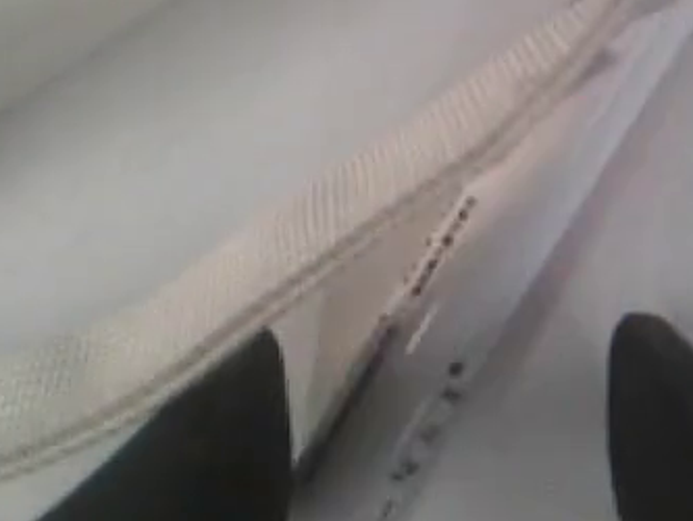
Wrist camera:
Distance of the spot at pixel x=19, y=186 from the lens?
The depth is 5.7 inches.
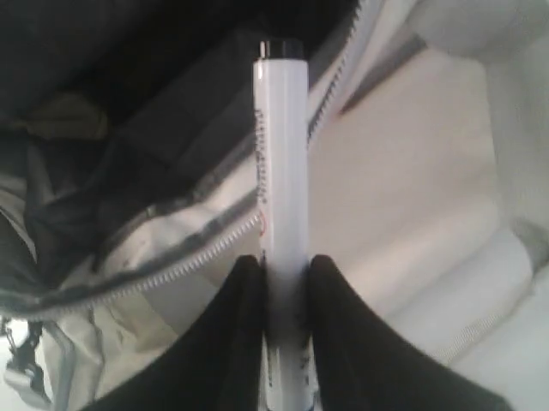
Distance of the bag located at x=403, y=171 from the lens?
The depth is 9.6 inches.
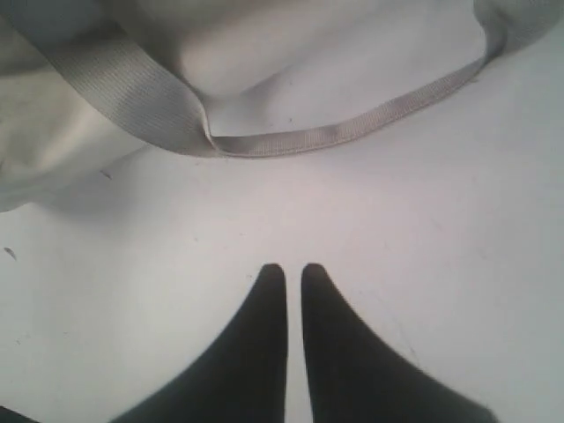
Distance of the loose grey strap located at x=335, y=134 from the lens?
The depth is 9.1 inches.
